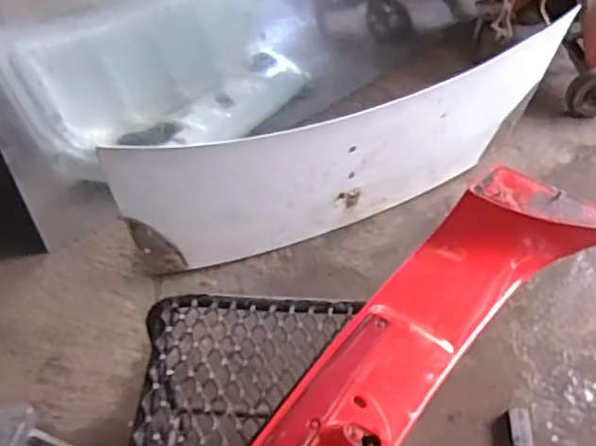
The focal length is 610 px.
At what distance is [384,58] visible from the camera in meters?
2.68

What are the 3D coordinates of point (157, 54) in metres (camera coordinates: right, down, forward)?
(-0.516, -0.620, 2.227)

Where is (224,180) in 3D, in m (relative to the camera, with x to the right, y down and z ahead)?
(-0.190, -0.110, 1.556)

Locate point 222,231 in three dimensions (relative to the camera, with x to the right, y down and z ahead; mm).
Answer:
(-211, 24, 1679)

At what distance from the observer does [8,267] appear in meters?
1.83

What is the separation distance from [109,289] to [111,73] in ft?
2.74

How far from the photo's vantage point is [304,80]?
2646 millimetres

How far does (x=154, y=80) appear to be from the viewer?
2279 mm

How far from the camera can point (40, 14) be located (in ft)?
5.21

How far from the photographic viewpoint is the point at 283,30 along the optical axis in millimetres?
2849

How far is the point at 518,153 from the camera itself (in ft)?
7.13

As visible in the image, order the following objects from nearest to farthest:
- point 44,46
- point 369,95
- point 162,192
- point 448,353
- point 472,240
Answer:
point 448,353
point 472,240
point 162,192
point 44,46
point 369,95

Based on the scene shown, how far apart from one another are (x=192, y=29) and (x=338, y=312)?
155.7cm

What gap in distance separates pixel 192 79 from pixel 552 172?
137.8 cm

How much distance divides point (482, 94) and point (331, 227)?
23.24 inches

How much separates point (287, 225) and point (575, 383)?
2.892ft

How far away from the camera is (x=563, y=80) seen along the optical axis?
2.50 meters

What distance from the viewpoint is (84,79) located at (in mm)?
2101

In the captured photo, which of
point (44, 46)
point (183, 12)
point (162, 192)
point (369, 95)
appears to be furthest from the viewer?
point (369, 95)

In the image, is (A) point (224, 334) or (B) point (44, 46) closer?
(A) point (224, 334)

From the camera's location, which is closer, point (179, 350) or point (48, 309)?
point (179, 350)

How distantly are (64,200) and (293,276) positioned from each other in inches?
29.46

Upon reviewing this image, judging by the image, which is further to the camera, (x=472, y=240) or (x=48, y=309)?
(x=48, y=309)
